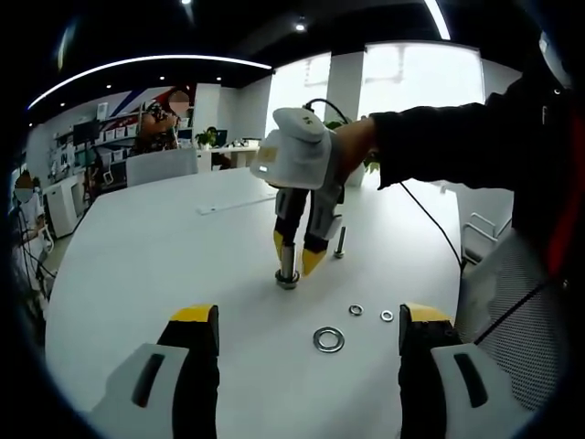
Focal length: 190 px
### At what distance from the camera does the small bolt at (341, 243) appear in inches? Return JSON.
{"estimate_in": 13.3}

### In this image, which is closer: the point at (251, 261) or the point at (313, 157)? Return JSON.
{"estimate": "point at (313, 157)"}

### So how far away from us is the point at (304, 111) in this picture in inches? Return JSON.
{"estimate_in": 5.6}

### Please tell me the depth of the point at (416, 230) as seen from the camera. [inches] Return JSON.
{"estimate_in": 19.5}

### The point at (409, 207) — depth in inches? Return JSON.
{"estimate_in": 28.4}

### How far from the camera would you say the point at (461, 290) is in inches? Return JSON.
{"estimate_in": 10.5}

